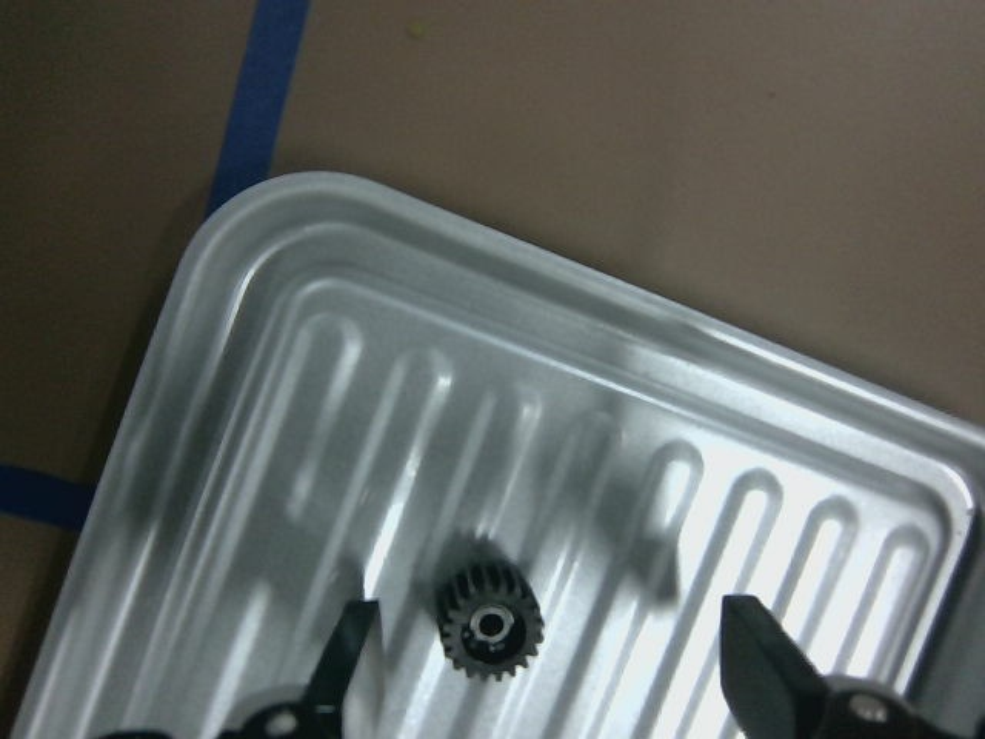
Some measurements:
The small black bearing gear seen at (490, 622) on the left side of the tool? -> yep
